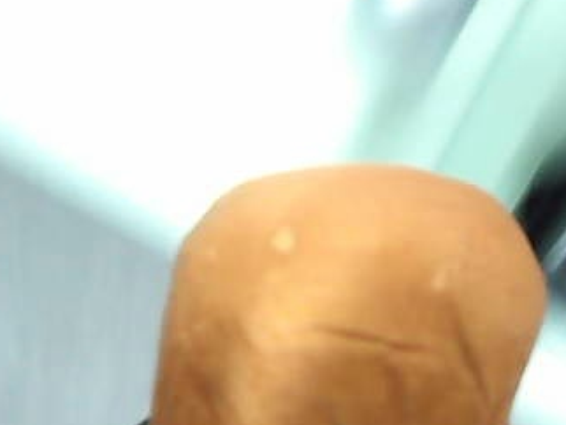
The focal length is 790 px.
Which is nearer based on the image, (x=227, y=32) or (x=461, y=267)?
(x=461, y=267)

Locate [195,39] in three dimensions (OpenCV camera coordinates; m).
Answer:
(-0.019, -0.038, 0.178)

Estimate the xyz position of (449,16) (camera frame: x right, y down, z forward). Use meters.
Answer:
(0.036, -0.042, 0.171)

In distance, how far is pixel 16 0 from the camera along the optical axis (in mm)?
181

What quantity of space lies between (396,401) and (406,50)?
0.106 m

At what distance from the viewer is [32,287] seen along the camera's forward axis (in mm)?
278

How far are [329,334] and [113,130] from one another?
0.371 feet

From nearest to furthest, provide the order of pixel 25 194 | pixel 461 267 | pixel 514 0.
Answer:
pixel 461 267 → pixel 514 0 → pixel 25 194

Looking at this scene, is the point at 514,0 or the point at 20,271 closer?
the point at 514,0

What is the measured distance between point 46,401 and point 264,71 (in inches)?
6.46

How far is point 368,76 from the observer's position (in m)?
0.175

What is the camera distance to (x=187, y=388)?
0.091m

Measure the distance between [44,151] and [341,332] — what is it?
12.2 centimetres

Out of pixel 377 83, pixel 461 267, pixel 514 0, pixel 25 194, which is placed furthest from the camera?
pixel 25 194

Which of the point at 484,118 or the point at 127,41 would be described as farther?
the point at 484,118

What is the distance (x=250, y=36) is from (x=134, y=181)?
4.3cm

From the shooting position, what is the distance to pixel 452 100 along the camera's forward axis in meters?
0.191

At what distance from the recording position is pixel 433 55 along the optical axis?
173mm

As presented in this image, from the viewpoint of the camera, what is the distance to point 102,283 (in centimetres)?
27.6

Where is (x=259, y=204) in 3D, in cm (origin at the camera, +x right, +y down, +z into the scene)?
(-0.3, -0.1, 9.3)

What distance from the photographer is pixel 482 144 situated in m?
0.206

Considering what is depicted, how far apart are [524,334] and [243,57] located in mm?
106

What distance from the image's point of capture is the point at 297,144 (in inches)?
7.05
